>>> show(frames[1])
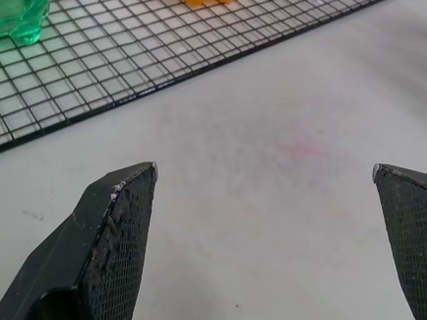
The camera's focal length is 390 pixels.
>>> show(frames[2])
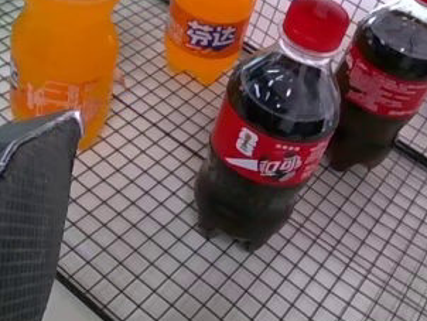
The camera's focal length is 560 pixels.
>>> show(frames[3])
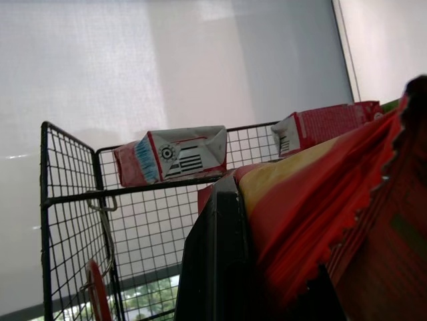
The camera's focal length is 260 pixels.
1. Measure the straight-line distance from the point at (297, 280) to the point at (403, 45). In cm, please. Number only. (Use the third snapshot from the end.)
20.3
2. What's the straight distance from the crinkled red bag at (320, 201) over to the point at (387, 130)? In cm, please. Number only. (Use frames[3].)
2.4
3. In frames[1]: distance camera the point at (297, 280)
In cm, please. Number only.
15.9
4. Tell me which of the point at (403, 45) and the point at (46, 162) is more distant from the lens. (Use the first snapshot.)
point at (403, 45)
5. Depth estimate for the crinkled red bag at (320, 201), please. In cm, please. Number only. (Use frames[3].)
6.5
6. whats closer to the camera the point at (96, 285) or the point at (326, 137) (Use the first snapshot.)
point at (96, 285)
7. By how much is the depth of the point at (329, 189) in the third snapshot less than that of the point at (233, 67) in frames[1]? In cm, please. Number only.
17.2
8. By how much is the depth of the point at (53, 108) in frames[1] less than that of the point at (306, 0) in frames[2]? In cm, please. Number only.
5.3
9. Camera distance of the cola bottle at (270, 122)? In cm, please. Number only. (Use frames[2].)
27.3
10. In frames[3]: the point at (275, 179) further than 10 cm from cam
no
